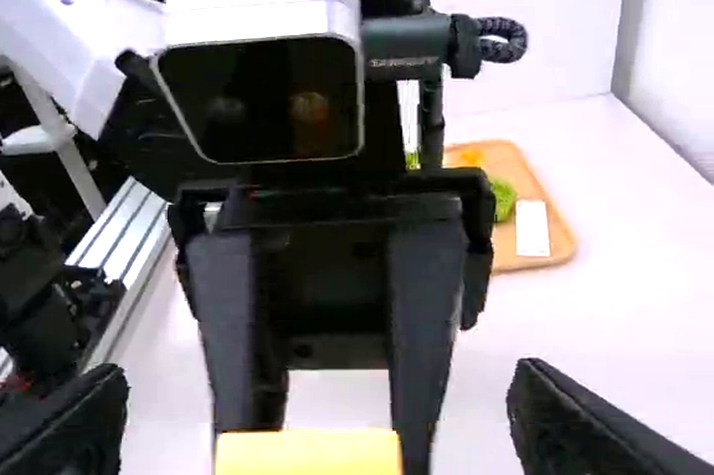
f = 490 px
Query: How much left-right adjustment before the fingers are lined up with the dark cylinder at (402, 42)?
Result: 0.7 inches to the right
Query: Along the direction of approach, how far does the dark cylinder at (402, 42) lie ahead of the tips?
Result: 1.9 inches
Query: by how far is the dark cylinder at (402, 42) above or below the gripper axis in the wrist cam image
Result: 2.3 inches up
